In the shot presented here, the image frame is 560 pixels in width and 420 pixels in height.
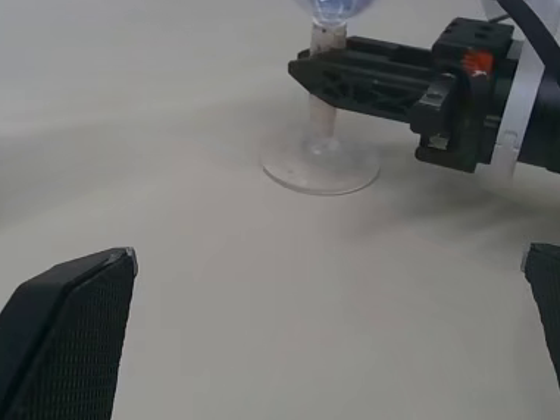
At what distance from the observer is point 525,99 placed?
22.9cm

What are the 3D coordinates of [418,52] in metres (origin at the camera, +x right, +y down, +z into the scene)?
(0.062, -0.071, 0.261)

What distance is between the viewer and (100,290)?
0.280ft

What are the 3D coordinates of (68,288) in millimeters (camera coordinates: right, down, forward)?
(-28, 10, 77)

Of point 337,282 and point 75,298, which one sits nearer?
point 75,298

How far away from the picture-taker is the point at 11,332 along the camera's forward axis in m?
0.069

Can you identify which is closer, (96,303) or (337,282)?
(96,303)

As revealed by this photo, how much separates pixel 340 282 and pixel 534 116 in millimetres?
103

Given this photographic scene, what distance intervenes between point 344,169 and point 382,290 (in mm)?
86

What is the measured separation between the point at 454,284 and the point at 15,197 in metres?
0.204

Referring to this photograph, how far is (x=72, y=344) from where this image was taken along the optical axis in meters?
0.074

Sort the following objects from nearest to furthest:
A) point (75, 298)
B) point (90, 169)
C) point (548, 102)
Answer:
1. point (75, 298)
2. point (548, 102)
3. point (90, 169)

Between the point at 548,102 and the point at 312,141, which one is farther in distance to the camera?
the point at 312,141

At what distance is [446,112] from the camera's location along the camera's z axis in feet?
0.760

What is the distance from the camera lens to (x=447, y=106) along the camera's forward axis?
23.2 cm

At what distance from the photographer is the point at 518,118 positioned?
0.232 m

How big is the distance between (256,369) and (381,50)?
15.5 cm

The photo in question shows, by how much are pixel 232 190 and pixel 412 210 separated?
89 mm

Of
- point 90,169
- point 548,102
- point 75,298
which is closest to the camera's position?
point 75,298

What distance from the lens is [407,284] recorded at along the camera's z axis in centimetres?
24.6

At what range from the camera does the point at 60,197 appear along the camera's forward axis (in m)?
0.276

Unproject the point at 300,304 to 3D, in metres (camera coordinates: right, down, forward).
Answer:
(0.008, 0.038, 0.232)
